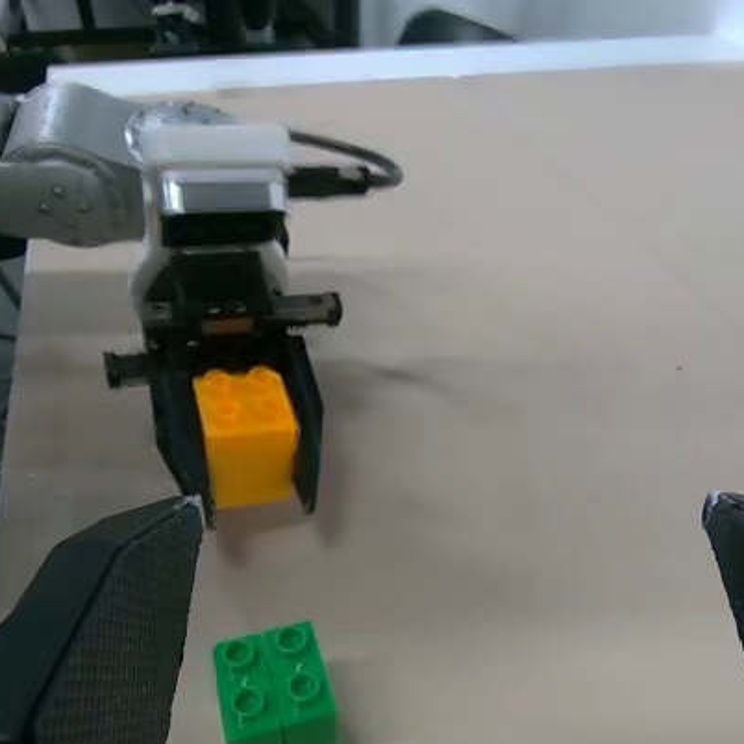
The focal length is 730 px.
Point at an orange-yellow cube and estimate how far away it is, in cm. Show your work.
Location: (248, 417)
Endpoints: (240, 375), (262, 503)
Apparent span = sqrt((262 - 240)**2 + (503 - 375)**2) = 130 px
Real span ~ 4.8 cm
Distance = focal length * real span / apparent span = 730 * 4.8 / 130 = 27.0 cm
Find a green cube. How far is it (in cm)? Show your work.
Location: (252, 726)
Endpoints: (223, 719), (278, 710)
Apparent span = sqrt((278 - 223)**2 + (719 - 710)**2) = 56 px
Real span ~ 1.4 cm
Distance = focal length * real span / apparent span = 730 * 1.4 / 56 = 18.2 cm
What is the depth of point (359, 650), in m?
0.24
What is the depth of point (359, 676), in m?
0.24
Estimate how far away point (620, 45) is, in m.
0.85
